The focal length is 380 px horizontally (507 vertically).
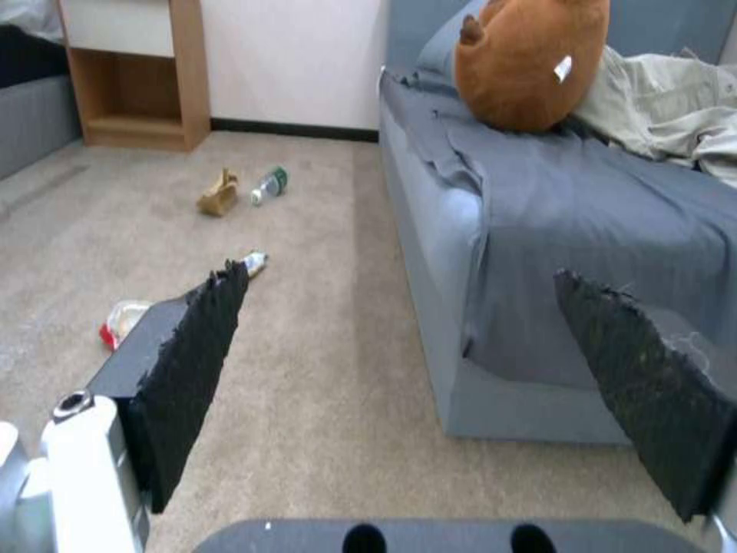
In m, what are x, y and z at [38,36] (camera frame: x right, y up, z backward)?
(-1.189, 0.651, -1.342)

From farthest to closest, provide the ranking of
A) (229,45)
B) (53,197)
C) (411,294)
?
(229,45), (53,197), (411,294)

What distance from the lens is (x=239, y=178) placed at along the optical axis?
137.9 centimetres

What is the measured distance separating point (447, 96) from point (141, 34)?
1165 millimetres

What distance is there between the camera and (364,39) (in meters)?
1.74

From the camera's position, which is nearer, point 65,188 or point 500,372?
point 500,372

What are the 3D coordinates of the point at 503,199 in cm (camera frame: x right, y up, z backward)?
(16.1, 7.0, -44.7)

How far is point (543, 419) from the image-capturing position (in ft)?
1.96

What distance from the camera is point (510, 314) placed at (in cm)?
45.0

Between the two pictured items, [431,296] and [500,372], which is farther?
[431,296]

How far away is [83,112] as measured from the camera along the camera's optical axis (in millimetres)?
1460

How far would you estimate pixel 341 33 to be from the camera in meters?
1.73

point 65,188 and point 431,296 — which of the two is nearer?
point 431,296

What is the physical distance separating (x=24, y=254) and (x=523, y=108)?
115.1cm

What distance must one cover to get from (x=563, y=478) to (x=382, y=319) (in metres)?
0.41

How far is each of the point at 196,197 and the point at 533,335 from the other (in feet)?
3.67

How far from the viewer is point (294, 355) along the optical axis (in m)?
0.72

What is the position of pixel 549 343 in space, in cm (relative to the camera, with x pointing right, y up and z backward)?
(22.6, -6.2, -46.7)

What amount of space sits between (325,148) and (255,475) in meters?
1.40

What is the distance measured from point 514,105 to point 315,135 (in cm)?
132.5

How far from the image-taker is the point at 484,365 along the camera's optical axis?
48.0 centimetres

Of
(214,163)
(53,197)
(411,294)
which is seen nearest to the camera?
(411,294)

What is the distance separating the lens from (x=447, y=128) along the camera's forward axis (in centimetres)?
70.2
